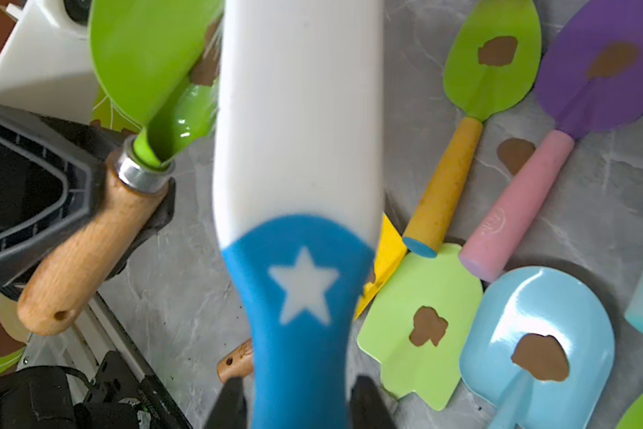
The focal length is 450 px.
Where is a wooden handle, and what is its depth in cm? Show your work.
Position in the image: (71, 273)
Edges: (68, 238), (113, 268)
Apparent span = sqrt((113 - 68)**2 + (268 - 238)**2) = 54 px
Physical span ~ 1.8 cm
Depth = focal length * physical span / apparent span = 450 * 1.8 / 54 = 15.0 cm
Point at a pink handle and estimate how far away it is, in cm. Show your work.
Position in the image: (491, 245)
Edges: (473, 273), (563, 133)
Apparent span = sqrt((563 - 473)**2 + (273 - 133)**2) = 166 px
Physical span ~ 10.4 cm
Depth = focal length * physical span / apparent span = 450 * 10.4 / 166 = 28.2 cm
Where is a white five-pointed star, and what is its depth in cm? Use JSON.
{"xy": [305, 278], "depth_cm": 8.0}
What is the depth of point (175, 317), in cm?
48.2
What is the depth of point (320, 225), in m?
0.084
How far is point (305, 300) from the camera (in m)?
0.079
